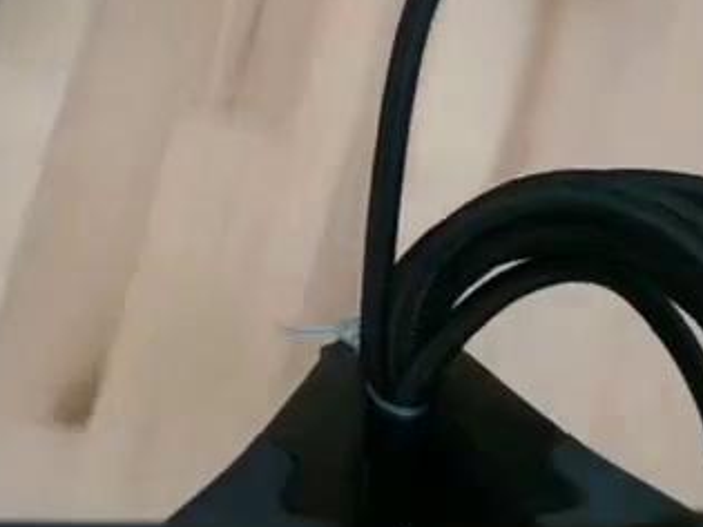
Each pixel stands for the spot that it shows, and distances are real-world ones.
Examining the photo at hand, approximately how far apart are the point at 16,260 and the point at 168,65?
0.10m

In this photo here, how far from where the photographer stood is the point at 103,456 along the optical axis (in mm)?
277

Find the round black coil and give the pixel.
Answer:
(661,322)

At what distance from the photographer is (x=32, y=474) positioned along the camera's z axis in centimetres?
27.4

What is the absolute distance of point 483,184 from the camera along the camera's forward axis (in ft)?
0.98

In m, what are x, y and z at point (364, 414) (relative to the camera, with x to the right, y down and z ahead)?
(0.001, 0.017, 0.084)

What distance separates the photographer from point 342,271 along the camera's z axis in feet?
0.96

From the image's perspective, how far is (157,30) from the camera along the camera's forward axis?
0.979ft

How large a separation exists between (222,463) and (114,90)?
0.16 metres

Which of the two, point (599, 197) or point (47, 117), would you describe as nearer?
point (599, 197)

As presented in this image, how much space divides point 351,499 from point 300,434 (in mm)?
11

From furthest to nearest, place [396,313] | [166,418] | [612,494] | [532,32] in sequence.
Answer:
[532,32], [166,418], [396,313], [612,494]

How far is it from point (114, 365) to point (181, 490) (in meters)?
0.06

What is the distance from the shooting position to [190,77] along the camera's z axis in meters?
0.30

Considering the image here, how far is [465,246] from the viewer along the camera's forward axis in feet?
0.34

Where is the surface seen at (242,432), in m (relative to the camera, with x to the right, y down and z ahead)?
(-0.043, 0.066, 0.282)

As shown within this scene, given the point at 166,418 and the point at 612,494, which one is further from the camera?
the point at 166,418

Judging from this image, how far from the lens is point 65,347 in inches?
11.06
